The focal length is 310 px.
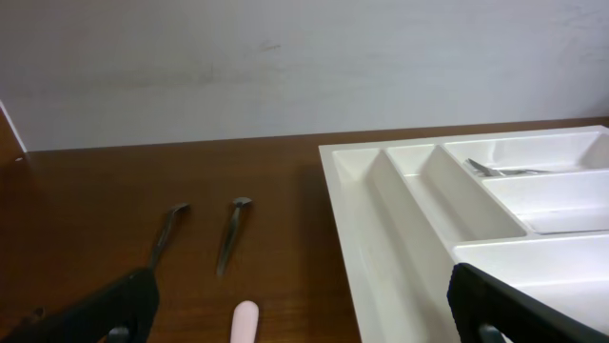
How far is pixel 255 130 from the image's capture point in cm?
62.1

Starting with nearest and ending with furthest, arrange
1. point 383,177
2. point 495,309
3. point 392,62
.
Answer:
point 495,309 → point 383,177 → point 392,62

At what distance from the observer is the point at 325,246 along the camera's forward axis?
359 millimetres

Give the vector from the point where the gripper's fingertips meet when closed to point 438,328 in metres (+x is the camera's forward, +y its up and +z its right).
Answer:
(0.174, -0.103, 0.117)

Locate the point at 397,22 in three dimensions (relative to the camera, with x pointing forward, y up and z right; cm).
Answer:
(53.4, 26.0, 15.9)

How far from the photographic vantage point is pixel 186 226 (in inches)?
15.77

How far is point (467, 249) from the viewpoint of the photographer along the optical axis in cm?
28.4

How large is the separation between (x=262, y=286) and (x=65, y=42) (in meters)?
0.547

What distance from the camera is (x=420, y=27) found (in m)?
0.539

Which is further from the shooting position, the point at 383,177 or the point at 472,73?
the point at 472,73

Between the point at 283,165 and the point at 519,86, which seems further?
the point at 519,86

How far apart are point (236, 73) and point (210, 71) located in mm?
46

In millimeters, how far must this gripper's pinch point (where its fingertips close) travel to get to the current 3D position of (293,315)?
210

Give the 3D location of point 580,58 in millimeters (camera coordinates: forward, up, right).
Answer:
(575, 214, 517)

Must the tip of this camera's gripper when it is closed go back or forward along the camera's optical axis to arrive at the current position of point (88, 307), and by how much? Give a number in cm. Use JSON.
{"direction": "back", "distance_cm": 2.8}

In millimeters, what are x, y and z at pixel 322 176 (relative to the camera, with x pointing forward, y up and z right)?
(490, -7, 26)

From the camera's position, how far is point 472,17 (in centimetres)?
53.4

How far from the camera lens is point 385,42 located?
0.549 metres

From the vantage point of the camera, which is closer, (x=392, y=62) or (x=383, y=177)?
(x=383, y=177)

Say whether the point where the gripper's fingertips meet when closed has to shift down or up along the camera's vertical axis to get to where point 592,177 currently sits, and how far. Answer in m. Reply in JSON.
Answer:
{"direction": "up", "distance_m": 0.027}

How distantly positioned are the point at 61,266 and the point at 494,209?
1.600ft

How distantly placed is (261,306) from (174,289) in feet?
0.309

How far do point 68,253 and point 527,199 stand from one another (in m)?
0.566

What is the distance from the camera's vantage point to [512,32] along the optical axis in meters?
0.549

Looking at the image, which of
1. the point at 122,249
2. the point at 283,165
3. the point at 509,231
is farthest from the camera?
the point at 283,165

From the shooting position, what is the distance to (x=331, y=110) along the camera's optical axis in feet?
1.994

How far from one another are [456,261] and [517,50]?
1.621ft
